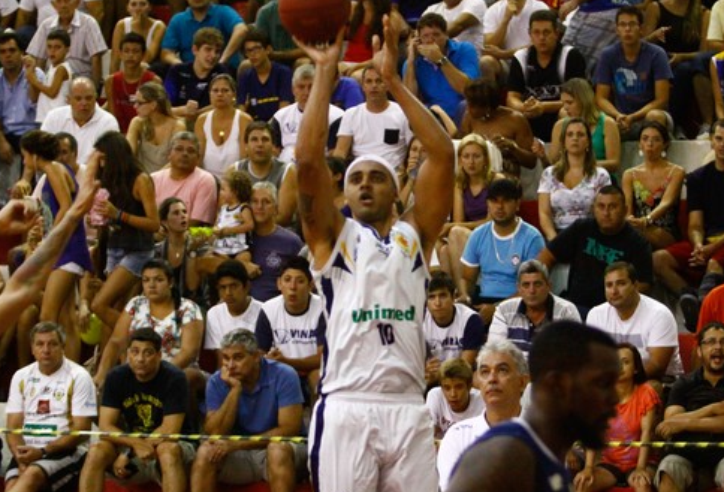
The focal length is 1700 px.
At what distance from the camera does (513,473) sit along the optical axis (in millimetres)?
4484

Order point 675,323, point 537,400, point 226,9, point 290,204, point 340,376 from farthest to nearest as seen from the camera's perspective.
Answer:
1. point 226,9
2. point 290,204
3. point 675,323
4. point 340,376
5. point 537,400

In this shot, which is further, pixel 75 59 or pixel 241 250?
pixel 75 59

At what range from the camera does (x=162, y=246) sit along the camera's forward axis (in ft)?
44.4

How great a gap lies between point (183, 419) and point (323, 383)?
446cm

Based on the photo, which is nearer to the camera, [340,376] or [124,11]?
[340,376]

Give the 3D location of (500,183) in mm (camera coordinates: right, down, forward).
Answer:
(1039, -472, 12784)

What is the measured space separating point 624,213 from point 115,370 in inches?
153

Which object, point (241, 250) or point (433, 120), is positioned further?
point (241, 250)

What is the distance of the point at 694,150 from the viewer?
14.5 meters

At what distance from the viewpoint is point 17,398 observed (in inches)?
475

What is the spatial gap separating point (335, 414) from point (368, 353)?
29 cm

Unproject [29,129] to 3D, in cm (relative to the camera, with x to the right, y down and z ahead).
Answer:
(-314, -110, 1617)

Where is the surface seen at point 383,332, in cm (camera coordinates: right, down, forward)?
(9, 37, 720)

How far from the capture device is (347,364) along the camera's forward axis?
722cm

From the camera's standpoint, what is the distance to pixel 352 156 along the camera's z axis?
14371 mm

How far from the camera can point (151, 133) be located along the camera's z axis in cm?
1500

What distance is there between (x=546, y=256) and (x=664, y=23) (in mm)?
4037

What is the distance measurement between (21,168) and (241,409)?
5.24 meters

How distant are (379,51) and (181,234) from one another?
5627 mm

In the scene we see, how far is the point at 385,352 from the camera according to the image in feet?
23.7

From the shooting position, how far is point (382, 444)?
7146 millimetres

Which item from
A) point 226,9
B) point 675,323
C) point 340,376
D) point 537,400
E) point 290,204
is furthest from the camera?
point 226,9
